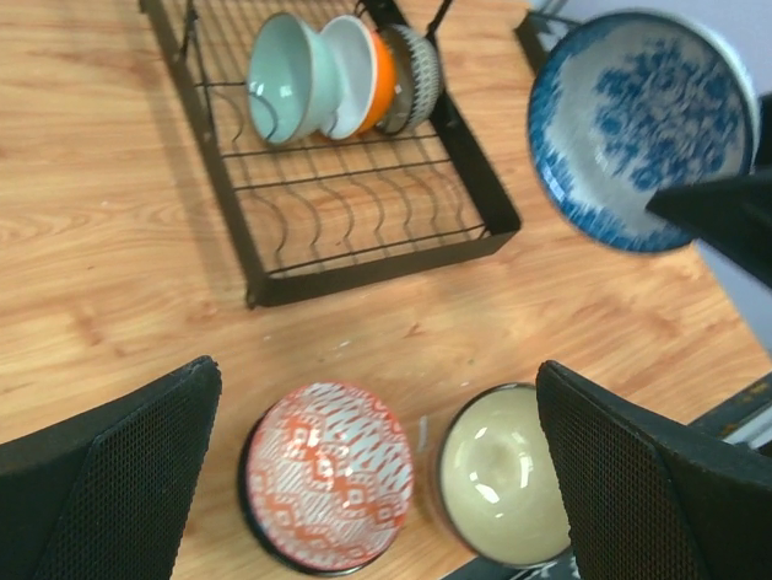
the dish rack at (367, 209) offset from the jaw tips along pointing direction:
355 millimetres
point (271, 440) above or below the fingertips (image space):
below
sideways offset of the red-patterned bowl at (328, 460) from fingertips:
left by 38 millimetres
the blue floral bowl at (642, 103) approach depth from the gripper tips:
170 millimetres
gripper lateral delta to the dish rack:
left by 18 millimetres
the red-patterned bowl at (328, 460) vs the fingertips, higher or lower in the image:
lower
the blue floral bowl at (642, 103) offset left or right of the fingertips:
right by 132 millimetres
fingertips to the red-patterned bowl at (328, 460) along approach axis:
78 millimetres
